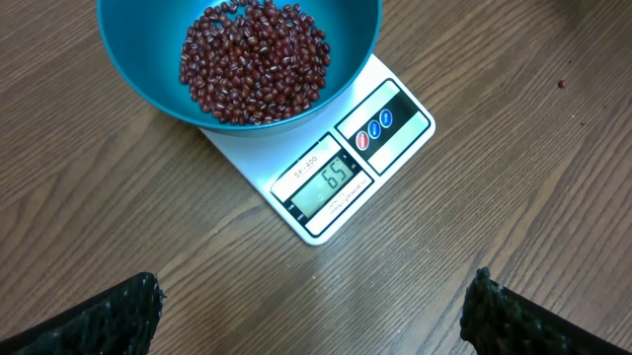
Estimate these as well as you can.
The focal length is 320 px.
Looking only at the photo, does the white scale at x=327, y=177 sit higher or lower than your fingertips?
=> In the photo, the white scale at x=327, y=177 appears higher than the fingertips.
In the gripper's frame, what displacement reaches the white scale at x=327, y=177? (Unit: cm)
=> Move the gripper 0.8 centimeters to the right, 4.1 centimeters down and 16.1 centimeters forward.
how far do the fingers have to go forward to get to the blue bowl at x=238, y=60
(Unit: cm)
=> About 18.3 centimeters.
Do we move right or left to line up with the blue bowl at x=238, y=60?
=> Looks like left.
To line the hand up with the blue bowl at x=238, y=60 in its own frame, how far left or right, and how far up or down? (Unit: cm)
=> The sideways and vertical offset from the gripper's axis to the blue bowl at x=238, y=60 is 5.9 centimeters to the left and 4.6 centimeters up.
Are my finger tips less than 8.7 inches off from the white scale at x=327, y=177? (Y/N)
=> Y
